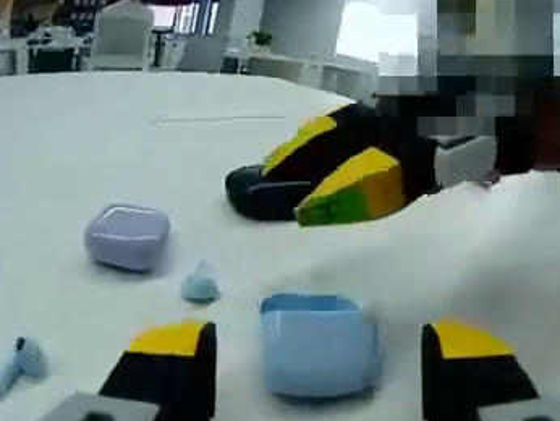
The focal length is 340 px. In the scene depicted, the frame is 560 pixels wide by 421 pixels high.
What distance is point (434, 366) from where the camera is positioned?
0.085 meters

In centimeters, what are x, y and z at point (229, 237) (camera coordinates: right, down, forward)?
(-3.6, 1.9, 24.0)

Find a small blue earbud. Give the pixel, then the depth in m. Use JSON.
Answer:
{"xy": [199, 284], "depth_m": 0.178}

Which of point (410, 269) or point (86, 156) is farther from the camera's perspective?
point (86, 156)

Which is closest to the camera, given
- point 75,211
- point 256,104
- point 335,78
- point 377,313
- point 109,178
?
point 377,313

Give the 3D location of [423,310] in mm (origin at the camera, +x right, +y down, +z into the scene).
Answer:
(86, 64, 192)

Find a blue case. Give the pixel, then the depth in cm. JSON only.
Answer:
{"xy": [319, 344], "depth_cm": 12.9}

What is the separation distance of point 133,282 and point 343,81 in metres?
4.599

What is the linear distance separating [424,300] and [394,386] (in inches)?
3.01

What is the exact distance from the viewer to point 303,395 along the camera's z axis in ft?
0.405

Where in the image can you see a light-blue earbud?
[18,363]

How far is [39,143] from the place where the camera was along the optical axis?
323 mm

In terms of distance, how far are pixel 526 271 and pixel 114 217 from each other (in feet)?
1.049

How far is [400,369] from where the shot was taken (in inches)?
5.87

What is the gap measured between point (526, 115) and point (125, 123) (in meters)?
0.468

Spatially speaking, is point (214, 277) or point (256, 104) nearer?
point (214, 277)

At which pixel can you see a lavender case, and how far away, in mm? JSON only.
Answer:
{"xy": [128, 237], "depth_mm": 182}

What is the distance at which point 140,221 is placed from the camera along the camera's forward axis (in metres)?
0.198

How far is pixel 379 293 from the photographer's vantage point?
0.204 meters

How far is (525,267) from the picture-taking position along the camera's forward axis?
9.45 inches

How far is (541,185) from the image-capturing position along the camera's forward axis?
0.496m

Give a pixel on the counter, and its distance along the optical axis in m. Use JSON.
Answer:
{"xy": [36, 143], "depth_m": 0.321}
